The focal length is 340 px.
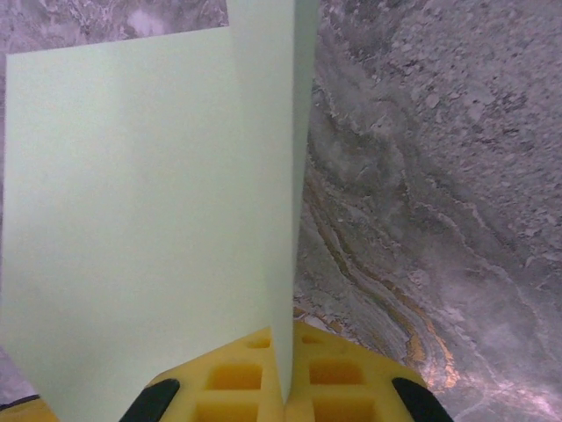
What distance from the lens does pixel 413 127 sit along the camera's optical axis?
0.111 m

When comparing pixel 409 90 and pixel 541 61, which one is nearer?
pixel 541 61

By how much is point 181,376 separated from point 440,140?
0.317 feet

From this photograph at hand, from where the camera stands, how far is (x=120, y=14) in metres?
0.192

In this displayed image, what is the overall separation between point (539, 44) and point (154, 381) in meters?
0.122

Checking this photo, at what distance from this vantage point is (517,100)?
0.094m

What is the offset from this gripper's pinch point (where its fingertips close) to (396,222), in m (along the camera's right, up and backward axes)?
(0.039, 0.031, -0.025)

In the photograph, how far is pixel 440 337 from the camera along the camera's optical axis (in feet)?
0.380

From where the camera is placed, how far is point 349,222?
0.129 meters

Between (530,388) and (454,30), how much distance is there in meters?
0.109

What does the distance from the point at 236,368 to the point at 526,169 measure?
0.093 meters

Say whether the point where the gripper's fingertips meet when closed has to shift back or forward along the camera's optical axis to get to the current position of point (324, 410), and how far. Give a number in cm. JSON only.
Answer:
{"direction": "back", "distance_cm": 3.4}

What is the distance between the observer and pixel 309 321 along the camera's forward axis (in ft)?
0.482

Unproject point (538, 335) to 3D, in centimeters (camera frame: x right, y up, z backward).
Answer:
(7.5, -3.6, -9.9)

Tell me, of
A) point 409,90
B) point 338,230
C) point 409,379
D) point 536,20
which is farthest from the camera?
point 338,230

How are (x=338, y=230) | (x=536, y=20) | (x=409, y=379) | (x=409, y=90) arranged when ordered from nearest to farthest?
(x=409, y=379), (x=536, y=20), (x=409, y=90), (x=338, y=230)

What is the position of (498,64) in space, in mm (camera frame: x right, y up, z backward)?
(61, 41, -95)

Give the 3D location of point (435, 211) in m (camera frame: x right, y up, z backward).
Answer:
(0.050, 0.000, -0.111)

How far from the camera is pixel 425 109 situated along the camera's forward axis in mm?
108

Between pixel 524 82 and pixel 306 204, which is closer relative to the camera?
pixel 524 82

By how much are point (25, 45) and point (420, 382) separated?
1.148 ft

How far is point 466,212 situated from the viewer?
10.5 centimetres

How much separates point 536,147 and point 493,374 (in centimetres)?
7.1

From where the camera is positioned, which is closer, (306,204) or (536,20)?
(536,20)

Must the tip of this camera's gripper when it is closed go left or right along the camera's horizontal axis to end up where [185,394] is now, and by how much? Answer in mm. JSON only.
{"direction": "left", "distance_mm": 18}

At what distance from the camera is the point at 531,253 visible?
3.83 inches

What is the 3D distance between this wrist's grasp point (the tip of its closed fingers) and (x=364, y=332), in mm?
51
